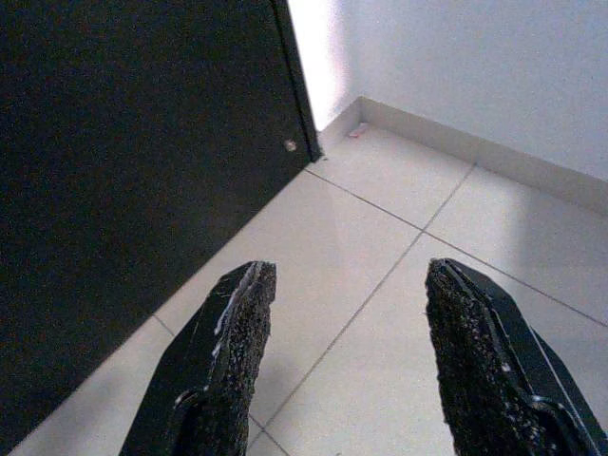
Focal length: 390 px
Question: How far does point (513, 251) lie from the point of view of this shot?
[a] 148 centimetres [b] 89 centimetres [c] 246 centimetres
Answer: b

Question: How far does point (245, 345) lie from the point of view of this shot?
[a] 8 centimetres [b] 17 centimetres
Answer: a

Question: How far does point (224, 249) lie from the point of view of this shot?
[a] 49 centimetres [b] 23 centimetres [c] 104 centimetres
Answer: c

